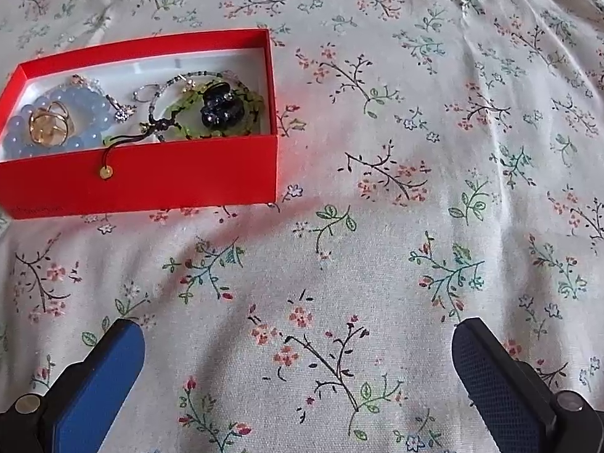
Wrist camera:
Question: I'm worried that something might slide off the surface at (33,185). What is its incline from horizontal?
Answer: 88°

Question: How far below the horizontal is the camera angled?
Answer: 61°

